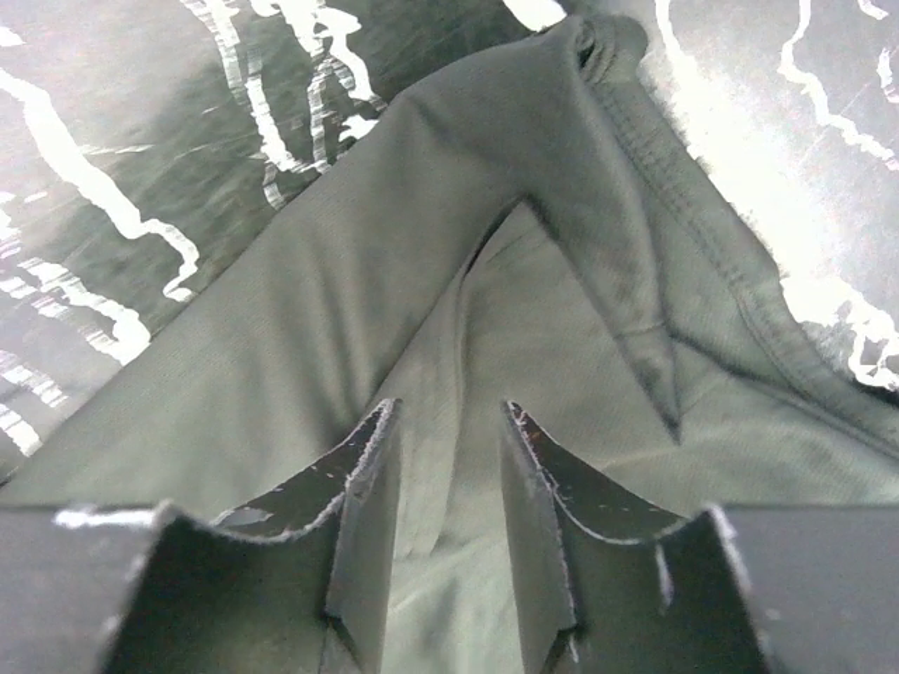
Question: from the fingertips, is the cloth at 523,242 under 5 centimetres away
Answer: no

